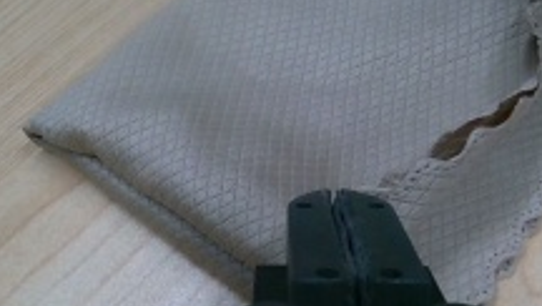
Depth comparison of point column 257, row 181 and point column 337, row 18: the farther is point column 337, row 18.
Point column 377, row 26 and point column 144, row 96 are 72 millimetres apart.
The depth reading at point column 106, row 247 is 139 millimetres.
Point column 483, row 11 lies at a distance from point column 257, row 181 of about 92 millimetres.
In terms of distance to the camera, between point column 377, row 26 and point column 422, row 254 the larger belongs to point column 377, row 26.
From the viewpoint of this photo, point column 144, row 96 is 144 millimetres away.
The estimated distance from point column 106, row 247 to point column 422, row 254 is 79 millimetres.
